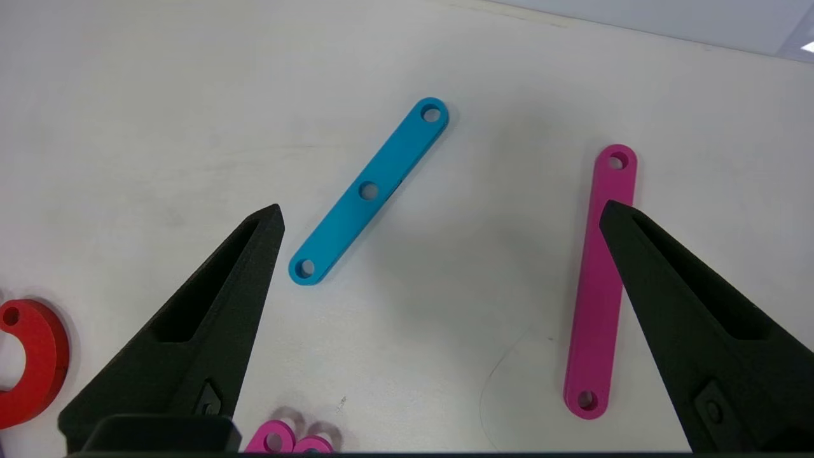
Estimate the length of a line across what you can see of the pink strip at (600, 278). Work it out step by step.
Physical size ≈ 12.8 cm
Endpoints: (583, 418), (617, 144)
Size in the image = √((617 - 583)² + (418 - 144)²) = 276 px
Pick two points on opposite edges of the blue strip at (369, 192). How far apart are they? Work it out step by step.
Physical size ≈ 2.0 cm
Endpoints: (354, 180), (383, 204)
Size in the image = √((383 - 354)² + (204 - 180)²) = 38 px
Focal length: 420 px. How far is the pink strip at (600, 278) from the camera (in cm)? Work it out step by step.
Distance = focal length · physical size / size in the image = 420 · 12.8 / 276 = 19.5 cm
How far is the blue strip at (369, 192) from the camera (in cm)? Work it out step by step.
Distance = focal length · physical size / size in the image = 420 · 2.0 / 38 = 22.1 cm
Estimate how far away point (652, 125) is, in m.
0.206
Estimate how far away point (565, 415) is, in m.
0.192
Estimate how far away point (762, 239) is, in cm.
19.3
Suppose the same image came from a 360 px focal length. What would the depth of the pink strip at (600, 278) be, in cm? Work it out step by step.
Distance = focal length · physical size / size in the image = 360 · 12.8 / 276 = 16.7 cm
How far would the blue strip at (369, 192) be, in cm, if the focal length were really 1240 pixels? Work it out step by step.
Distance = focal length · physical size / size in the image = 1240 · 2.0 / 38 = 65.3 cm
